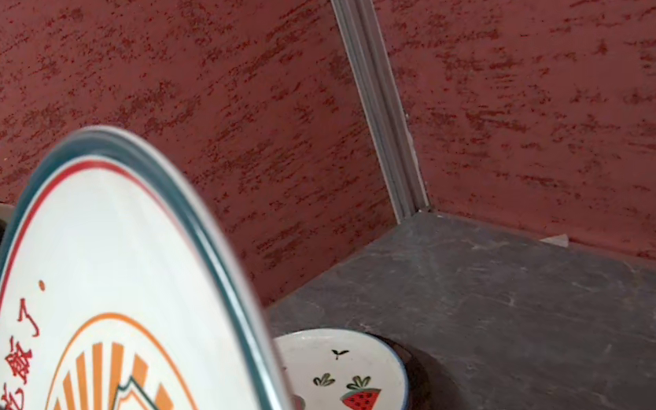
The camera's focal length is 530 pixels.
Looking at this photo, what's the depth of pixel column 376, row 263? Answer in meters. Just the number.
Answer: 0.752
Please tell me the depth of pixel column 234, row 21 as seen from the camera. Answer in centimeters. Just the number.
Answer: 71.9
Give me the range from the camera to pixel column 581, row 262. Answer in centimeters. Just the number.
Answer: 62.7
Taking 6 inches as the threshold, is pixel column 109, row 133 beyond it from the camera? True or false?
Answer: False.
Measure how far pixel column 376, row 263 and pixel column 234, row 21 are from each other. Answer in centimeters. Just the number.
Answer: 34.7
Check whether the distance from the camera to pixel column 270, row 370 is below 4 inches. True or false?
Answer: True.
